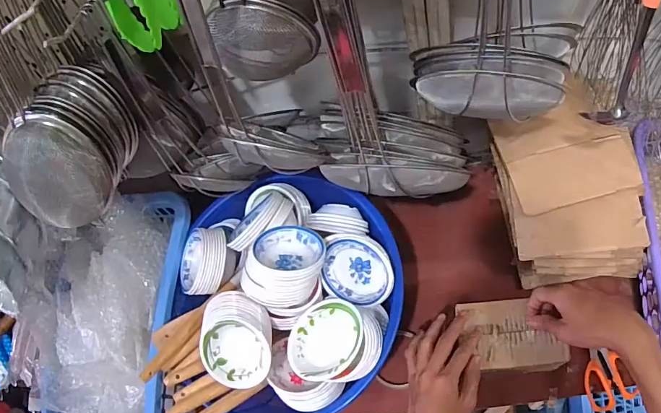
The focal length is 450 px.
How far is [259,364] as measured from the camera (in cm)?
50.4

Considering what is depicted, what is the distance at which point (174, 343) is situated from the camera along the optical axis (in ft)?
1.783

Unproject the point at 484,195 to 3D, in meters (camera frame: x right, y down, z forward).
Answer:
(0.244, -0.019, 0.681)

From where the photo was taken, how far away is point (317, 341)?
1.616 ft

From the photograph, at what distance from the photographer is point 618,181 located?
1.478 ft

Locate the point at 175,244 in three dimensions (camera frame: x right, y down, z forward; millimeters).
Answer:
(-230, 48, 622)

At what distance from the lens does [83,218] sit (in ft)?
1.619

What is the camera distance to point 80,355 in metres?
0.584

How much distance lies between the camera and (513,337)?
474 mm

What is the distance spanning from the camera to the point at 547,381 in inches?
20.72

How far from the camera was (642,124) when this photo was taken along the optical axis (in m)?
0.514
